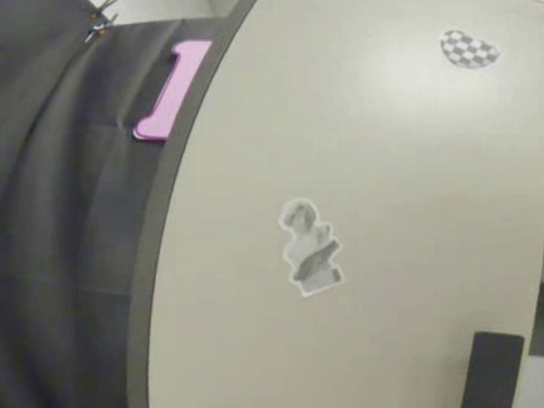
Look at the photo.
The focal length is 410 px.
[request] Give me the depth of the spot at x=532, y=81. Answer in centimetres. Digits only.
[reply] 28.4
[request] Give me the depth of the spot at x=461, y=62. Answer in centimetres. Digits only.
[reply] 30.0
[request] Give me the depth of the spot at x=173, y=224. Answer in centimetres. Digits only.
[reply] 30.7
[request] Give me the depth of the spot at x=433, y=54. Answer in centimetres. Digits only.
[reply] 30.6
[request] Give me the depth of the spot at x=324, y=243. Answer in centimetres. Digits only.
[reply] 27.8
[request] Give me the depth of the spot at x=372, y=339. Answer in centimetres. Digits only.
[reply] 25.3
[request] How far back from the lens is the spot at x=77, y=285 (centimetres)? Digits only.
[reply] 87.5
